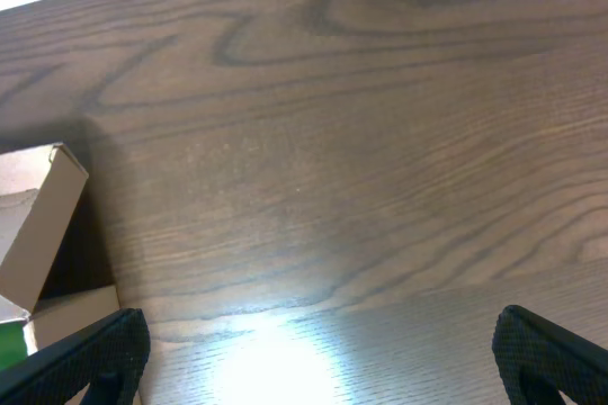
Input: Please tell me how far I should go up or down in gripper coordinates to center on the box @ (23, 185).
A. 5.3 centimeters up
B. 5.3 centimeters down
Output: B
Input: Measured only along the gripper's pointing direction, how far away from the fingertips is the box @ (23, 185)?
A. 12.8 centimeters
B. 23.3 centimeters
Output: B
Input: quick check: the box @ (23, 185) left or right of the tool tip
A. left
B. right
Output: A
